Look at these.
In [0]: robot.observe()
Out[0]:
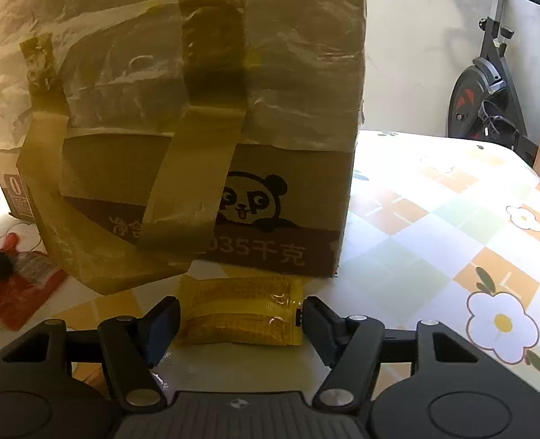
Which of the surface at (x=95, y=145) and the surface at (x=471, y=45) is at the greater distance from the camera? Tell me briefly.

That's the surface at (x=471, y=45).

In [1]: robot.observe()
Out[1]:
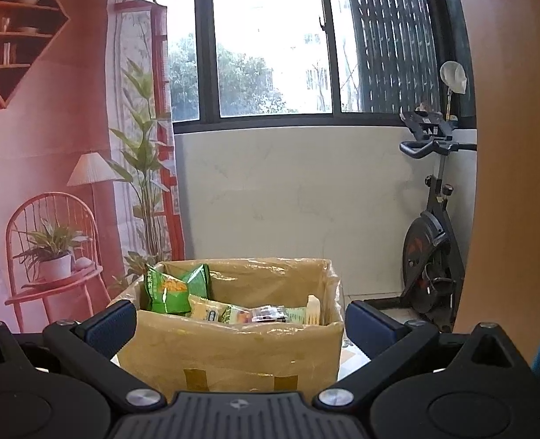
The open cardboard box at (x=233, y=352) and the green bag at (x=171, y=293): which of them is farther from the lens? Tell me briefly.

The farther one is the green bag.

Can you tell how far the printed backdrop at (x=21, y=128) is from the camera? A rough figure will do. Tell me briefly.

Close to 88cm.

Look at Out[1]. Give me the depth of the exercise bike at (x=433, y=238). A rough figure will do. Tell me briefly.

Roughly 137cm from the viewpoint.

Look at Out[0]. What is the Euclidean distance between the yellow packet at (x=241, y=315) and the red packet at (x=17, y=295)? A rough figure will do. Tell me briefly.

About 16cm.

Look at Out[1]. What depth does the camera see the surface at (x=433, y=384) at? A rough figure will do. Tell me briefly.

Roughly 6cm.

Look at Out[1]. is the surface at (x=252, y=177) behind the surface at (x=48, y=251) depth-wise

Yes.

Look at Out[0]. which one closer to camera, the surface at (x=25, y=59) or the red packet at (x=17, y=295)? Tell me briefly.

The surface at (x=25, y=59) is closer.

